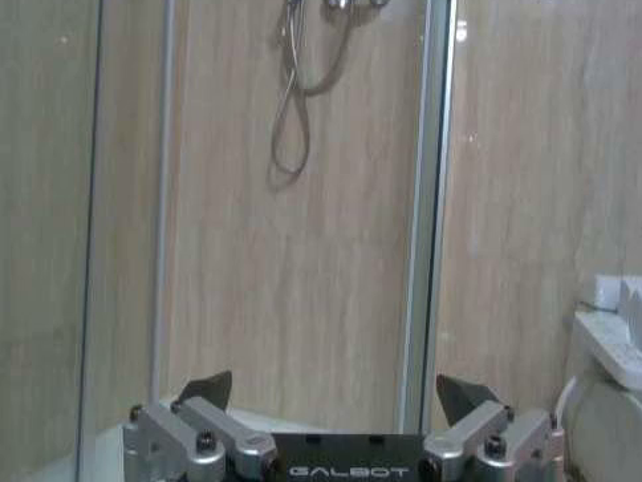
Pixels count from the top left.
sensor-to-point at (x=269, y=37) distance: 5 feet
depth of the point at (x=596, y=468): 3 feet
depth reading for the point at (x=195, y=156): 5 feet
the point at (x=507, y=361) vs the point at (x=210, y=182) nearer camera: the point at (x=507, y=361)
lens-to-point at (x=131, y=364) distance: 2 feet
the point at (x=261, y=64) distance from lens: 5 feet
